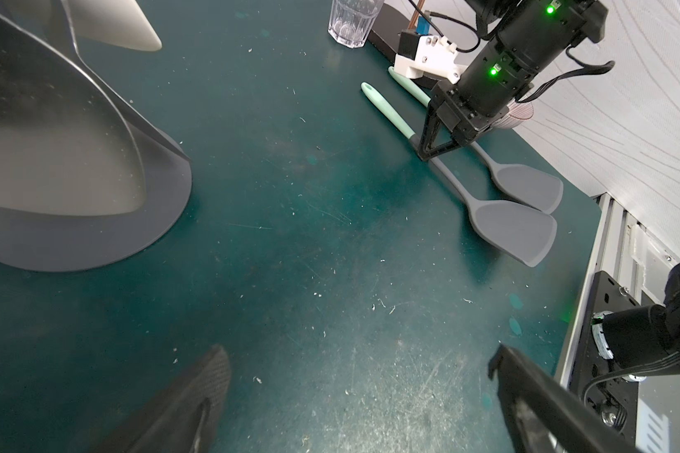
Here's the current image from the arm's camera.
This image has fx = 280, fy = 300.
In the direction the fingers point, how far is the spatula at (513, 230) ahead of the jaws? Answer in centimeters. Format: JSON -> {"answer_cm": 21.8}
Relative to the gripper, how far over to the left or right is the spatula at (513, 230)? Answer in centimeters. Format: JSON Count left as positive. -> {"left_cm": -18.0}
